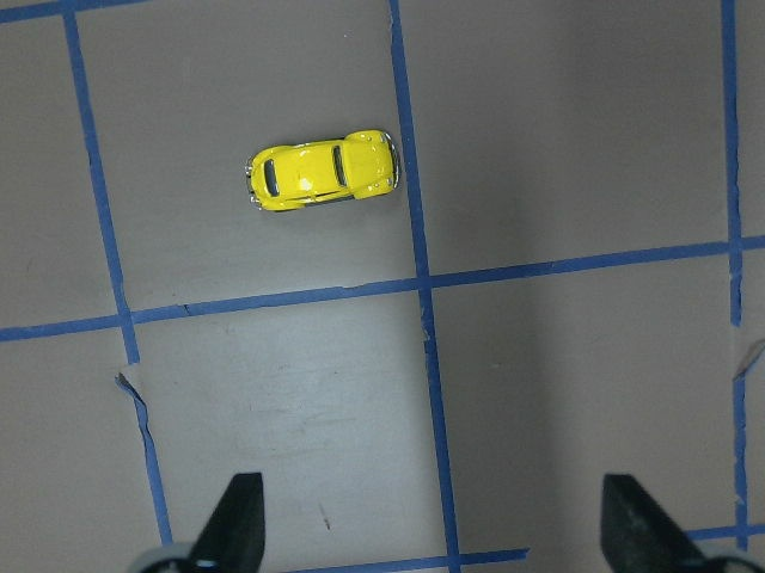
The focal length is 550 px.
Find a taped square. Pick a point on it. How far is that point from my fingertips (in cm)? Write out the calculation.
Where the fingertips would meet: pixel (428, 486), depth ≈ 16.0 cm
Taped square: pixel (287, 418), depth ≈ 45.7 cm
Forward = object depth - fingertip depth = 45.7 - 16.0 = 29.7 cm
Right of the fingertips ≈ -9.5 cm
Down from the fingertips ≈ 5.2 cm
Total distance = √(forward² + right² + down²) = √(29.7² + (-9.5)² + 5.2²) = 31.6 cm
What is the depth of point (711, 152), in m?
0.42
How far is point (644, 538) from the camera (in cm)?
12.1
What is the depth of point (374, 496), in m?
0.47
